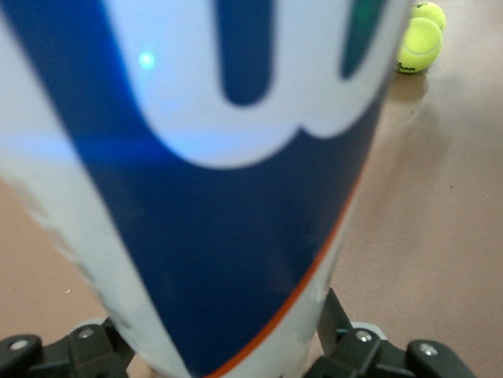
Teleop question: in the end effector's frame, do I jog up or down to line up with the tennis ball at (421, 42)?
up

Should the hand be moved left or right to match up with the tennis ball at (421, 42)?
right

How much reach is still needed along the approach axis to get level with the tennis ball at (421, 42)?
approx. 24.3 centimeters

